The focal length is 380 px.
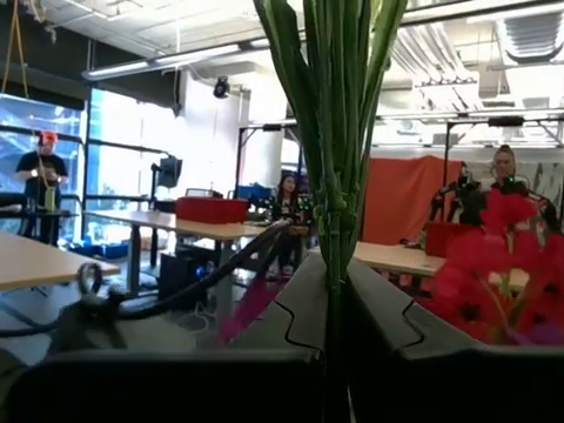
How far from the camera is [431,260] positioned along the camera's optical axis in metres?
2.243

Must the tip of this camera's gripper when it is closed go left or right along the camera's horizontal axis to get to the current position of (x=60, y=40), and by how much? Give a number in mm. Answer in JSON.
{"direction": "left", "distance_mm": 2655}

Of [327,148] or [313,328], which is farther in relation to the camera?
[327,148]

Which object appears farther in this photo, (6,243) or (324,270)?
(6,243)

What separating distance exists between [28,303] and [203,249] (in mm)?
1526

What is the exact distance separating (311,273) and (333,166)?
2.6 centimetres

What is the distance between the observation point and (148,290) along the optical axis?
3.754m

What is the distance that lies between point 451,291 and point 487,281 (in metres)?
0.016

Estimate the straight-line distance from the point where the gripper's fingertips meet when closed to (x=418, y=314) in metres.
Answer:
0.041

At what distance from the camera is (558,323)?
154 millimetres

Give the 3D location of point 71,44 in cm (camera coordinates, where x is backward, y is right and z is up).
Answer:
(-470.7, -255.3, 203.1)

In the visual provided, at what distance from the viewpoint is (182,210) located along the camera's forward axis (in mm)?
3289

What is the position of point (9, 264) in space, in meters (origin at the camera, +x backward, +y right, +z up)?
(-1.466, -1.012, -0.199)

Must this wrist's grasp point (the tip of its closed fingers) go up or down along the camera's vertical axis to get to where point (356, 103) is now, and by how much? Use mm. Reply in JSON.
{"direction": "up", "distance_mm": 43}

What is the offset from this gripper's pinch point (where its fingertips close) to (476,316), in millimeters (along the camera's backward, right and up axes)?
(-61, 73, -30)

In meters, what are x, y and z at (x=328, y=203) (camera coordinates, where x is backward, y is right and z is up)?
(-0.094, 0.012, 0.002)

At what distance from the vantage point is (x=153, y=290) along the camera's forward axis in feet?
12.347

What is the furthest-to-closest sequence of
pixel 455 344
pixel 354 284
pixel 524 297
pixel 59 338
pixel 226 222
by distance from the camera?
pixel 226 222 > pixel 59 338 > pixel 524 297 > pixel 354 284 > pixel 455 344

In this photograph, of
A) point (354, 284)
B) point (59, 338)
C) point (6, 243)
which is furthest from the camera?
point (6, 243)

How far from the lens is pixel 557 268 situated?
0.159 m

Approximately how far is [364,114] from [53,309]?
3.810 m

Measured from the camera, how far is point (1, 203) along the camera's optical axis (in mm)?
3780

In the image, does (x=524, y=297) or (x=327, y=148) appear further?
(x=524, y=297)

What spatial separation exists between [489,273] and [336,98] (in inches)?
4.94

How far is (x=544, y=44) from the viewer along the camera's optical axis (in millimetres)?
3109

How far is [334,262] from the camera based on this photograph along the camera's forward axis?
95 millimetres
